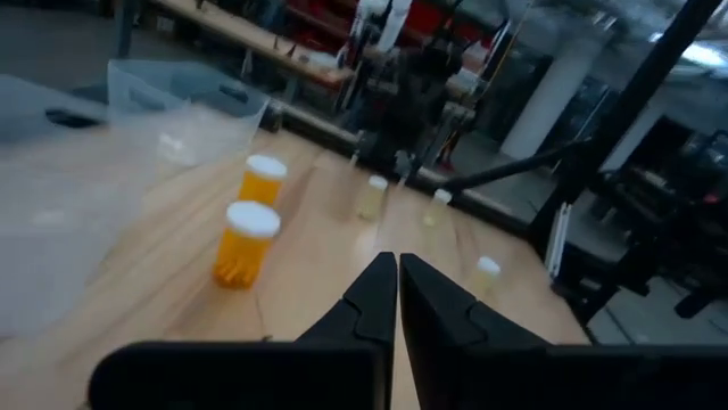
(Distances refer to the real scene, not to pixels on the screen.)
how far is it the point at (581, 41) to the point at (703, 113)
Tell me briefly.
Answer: Best guess: 57.2 inches.
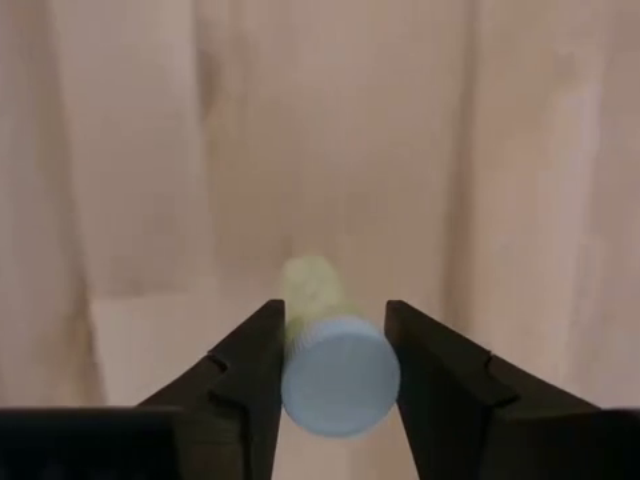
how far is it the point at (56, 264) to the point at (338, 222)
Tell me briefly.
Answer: Best guess: 3.6 inches.
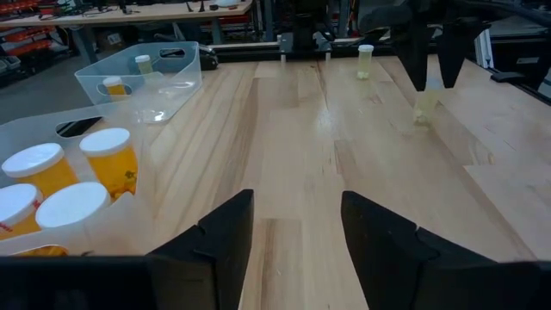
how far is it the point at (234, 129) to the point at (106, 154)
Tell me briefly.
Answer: Best guess: 7.4 inches.
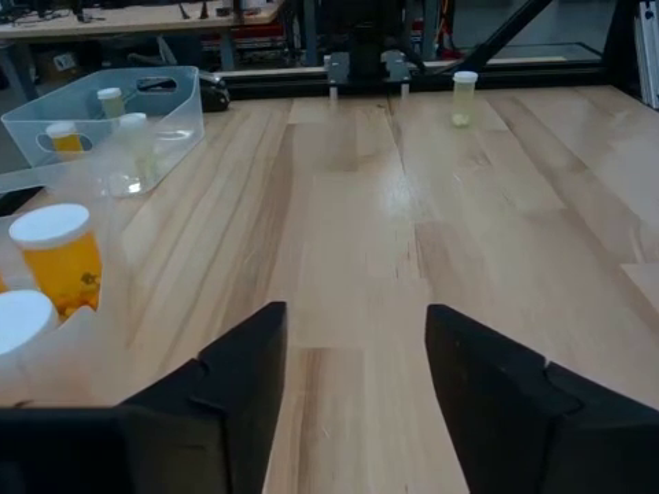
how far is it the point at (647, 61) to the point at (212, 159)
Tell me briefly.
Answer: Best guess: 22.6 inches.
